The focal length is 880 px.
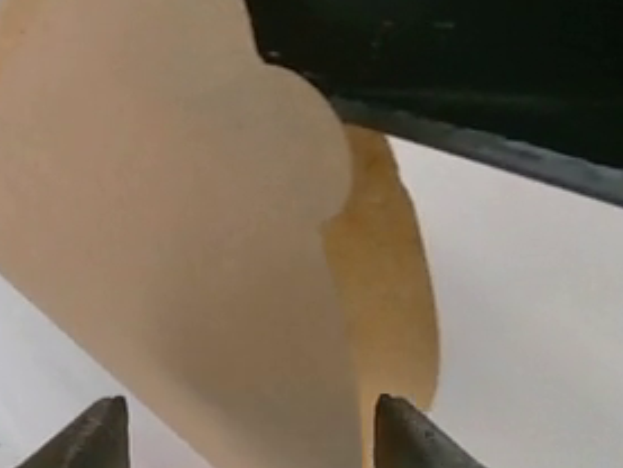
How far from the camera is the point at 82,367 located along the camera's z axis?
49.6 cm

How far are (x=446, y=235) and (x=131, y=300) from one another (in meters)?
0.312

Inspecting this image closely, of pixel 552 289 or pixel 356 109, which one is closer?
pixel 356 109

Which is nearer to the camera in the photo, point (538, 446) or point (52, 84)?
point (52, 84)

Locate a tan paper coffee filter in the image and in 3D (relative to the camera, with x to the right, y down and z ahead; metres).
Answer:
[145,169], at (-0.025, -0.009, 0.132)

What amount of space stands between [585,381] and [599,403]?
12 millimetres

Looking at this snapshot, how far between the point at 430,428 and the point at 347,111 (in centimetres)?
4.7

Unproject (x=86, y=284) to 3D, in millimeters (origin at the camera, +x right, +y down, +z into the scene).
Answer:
(-40, 9, 155)

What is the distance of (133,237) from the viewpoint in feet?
0.464

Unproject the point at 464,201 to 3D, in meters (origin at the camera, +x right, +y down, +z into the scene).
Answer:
(0.076, -0.016, 0.447)

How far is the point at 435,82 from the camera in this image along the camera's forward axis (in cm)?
9.6

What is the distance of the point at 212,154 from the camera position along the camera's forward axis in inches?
4.80

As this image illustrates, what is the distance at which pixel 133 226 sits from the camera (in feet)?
0.458

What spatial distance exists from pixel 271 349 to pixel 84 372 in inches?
14.95

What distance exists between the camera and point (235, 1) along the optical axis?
0.108m

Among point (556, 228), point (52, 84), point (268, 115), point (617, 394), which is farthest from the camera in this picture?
point (556, 228)

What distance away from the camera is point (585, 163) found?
8.7cm

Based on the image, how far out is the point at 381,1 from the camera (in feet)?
0.317
